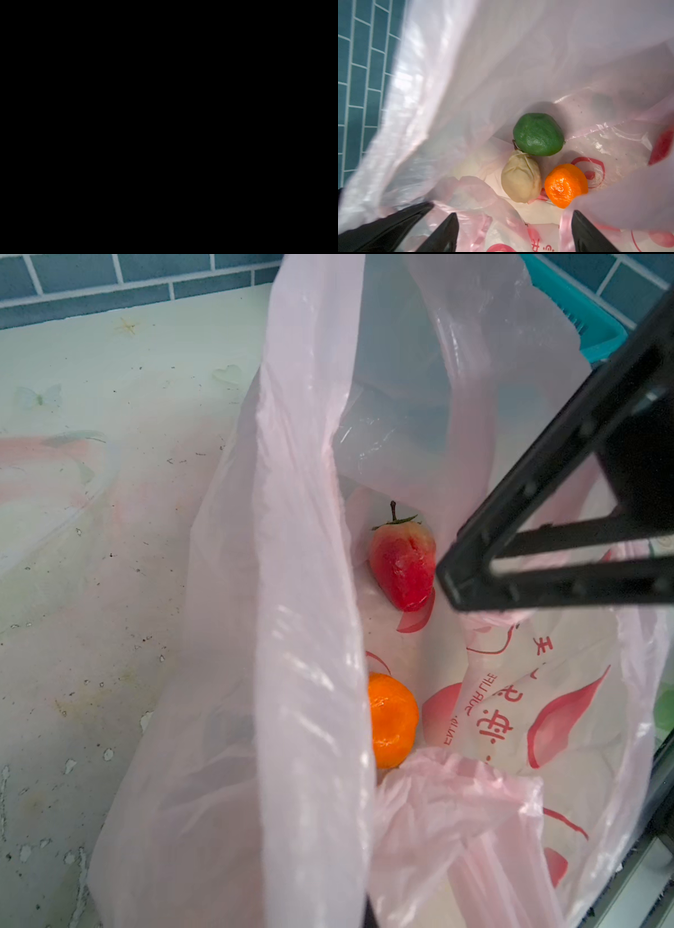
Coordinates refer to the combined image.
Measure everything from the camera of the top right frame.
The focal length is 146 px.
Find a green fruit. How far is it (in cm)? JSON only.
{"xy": [538, 134], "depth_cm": 22.3}
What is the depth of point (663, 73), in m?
0.180
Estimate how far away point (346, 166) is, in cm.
51.1
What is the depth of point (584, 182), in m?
0.203
